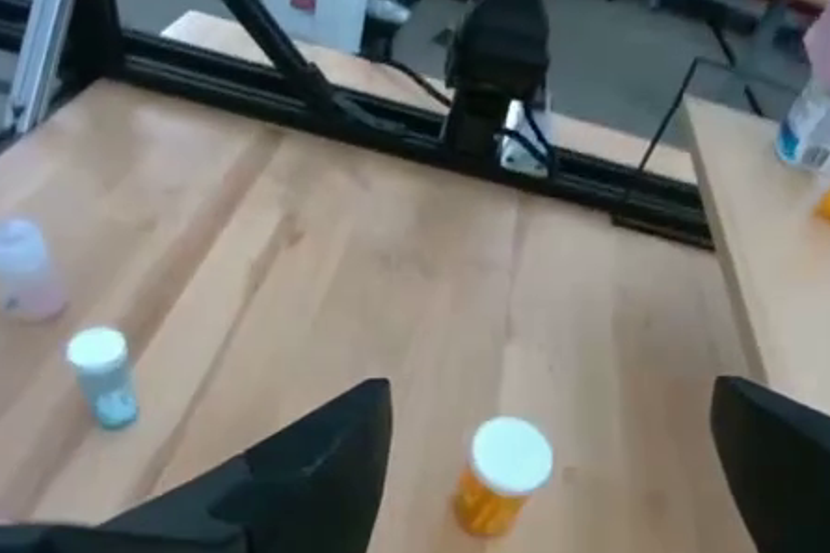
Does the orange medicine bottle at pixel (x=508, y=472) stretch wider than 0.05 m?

No.

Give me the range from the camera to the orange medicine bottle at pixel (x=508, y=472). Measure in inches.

Somewhere near 12.3 in.

